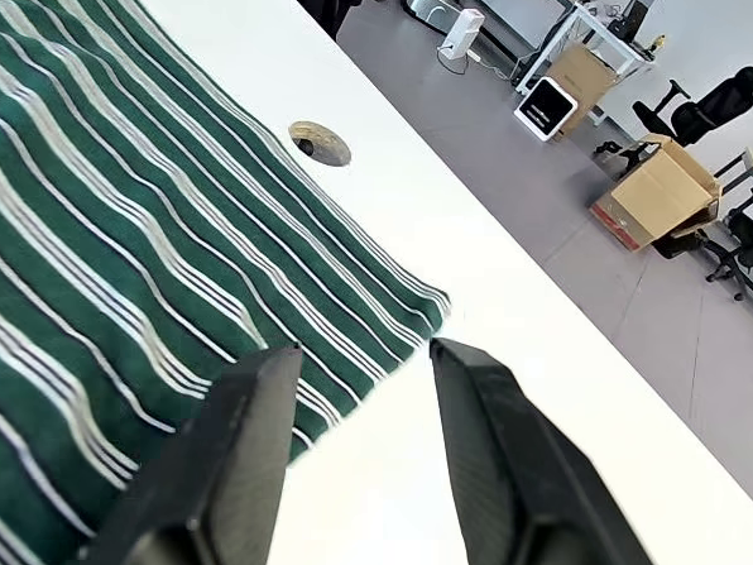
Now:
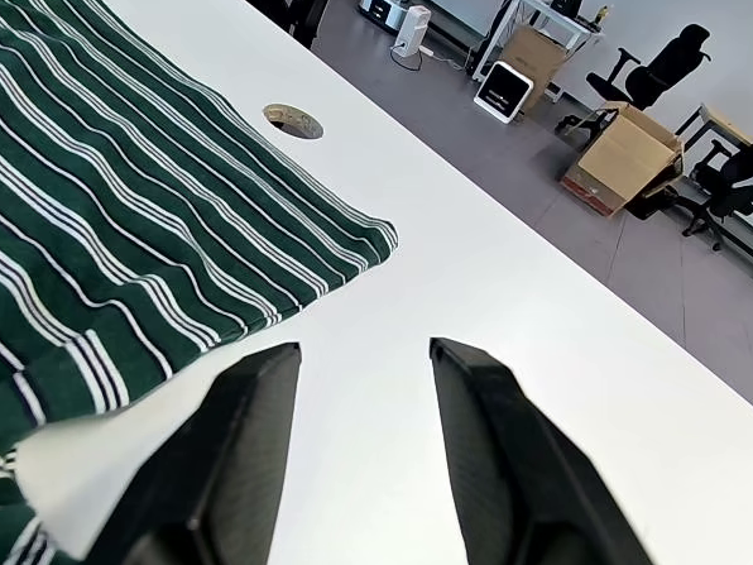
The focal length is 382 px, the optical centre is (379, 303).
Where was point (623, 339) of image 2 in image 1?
[644, 437]
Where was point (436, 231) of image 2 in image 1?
[460, 291]
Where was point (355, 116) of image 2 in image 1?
[391, 146]
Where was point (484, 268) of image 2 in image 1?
[506, 340]
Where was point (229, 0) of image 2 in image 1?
out of view
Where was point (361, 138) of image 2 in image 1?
[394, 172]
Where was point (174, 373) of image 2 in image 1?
hidden
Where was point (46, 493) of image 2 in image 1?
out of view
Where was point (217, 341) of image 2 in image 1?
hidden
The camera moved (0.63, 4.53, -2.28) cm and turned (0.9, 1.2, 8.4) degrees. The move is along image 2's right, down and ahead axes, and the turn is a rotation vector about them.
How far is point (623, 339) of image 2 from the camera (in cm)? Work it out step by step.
Match in image 1: (644, 437)
Lens distortion: small
Without the rotation = (644, 437) rotated by (-0.9, -1.2, -8.4) degrees = (650, 402)
Disparity in y = 402 - 339 = 63 px
Pixels from centre = 402 - 303 = 99 px
Depth = (focal length * move down - pixels from centre * move ahead) / disparity = (382 * 4.53 - 99 * (-2.28)) / 63 = (1730.46 - (-225.72)) / 63 = 1956.18 / 63 = 31.1 cm
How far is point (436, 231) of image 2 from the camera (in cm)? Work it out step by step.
Match in image 1: (460, 291)
Lens distortion: small
Without the rotation = (460, 291) rotated by (-0.9, -1.2, -8.4) degrees = (449, 286)
Disparity in y = 286 - 231 = 55 px
Pixels from centre = 286 - 303 = -17 px
Depth = (focal length * move down - pixels from centre * move ahead) / disparity = (382 * 4.53 - (-17) * (-2.28)) / 55 = (1730.46 - 38.76) / 55 = 1691.7 / 55 = 30.8 cm
